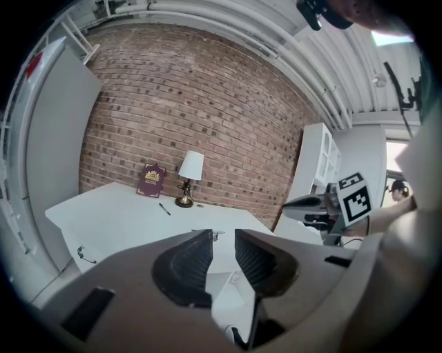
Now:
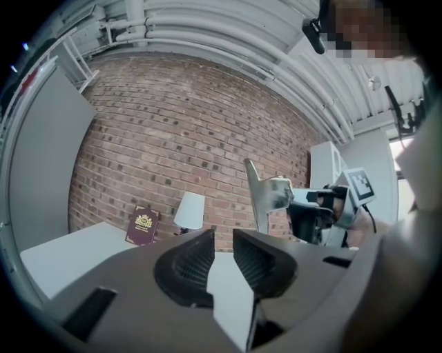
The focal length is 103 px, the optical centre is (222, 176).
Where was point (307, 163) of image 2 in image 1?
[299, 139]
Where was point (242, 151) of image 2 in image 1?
[238, 121]
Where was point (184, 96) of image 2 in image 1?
[188, 69]
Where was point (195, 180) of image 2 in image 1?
[196, 143]
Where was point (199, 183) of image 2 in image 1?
[199, 146]
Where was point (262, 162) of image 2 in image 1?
[256, 132]
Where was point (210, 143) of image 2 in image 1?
[210, 112]
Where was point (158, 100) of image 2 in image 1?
[163, 71]
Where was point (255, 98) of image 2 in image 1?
[256, 74]
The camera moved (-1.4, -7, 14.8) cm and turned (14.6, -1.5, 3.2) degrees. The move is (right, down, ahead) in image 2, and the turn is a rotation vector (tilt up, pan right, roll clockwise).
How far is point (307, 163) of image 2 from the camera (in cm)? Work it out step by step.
In image 1: (299, 139)
Lens distortion: too large to triangulate
Estimated depth ≈ 104.0 cm
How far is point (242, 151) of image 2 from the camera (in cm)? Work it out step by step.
In image 1: (238, 121)
Lens distortion: too large to triangulate
Estimated depth ≈ 79.2 cm
